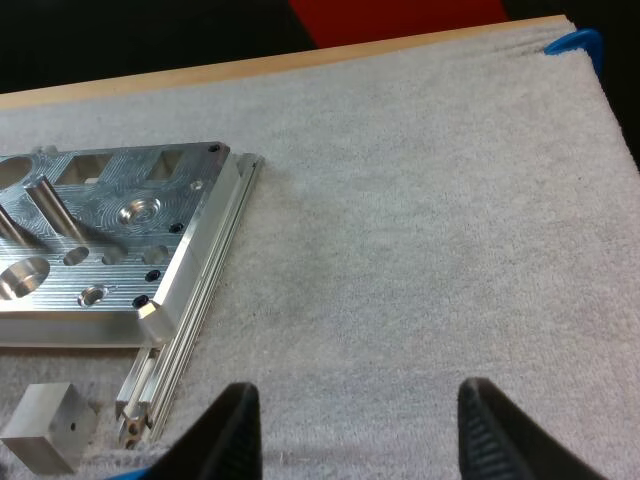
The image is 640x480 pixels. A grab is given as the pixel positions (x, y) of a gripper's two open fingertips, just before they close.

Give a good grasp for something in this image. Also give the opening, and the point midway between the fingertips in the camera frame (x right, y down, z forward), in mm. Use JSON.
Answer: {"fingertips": [[46, 237], [60, 190]], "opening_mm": 54, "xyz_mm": [-202, -28, 454]}

